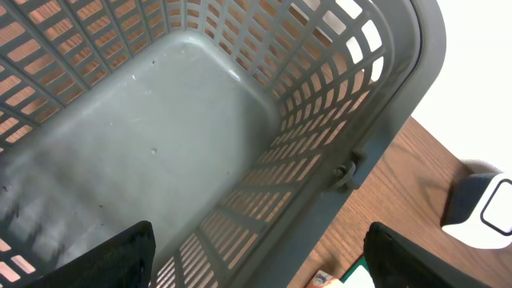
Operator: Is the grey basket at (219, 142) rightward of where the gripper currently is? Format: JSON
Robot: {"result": false}
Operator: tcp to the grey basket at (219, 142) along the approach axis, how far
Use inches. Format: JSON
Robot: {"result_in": 11.0}
